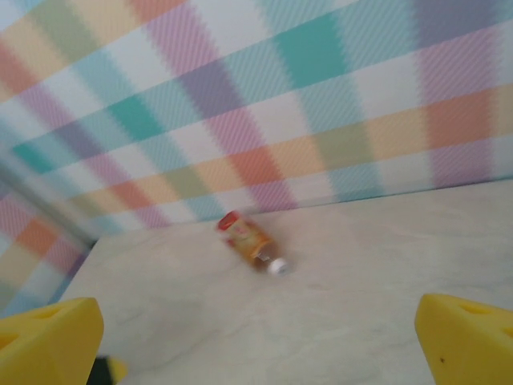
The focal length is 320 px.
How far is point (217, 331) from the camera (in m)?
0.55
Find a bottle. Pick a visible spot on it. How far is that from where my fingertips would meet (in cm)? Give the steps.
Where the fingertips would meet: at (257, 312), depth: about 9.3 cm
Bottle: at (252, 241), depth: about 57.5 cm
Forward = object depth - fingertip depth = 57.5 - 9.3 = 48.2 cm
Right of the fingertips: about -0.3 cm
Down from the fingertips: about 5.1 cm
Total distance = sqrt(forward^2 + right^2 + down^2) = sqrt(48.2^2 + (-0.3)^2 + 5.1^2) = 48.5 cm
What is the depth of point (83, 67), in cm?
53.9
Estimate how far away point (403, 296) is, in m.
0.46
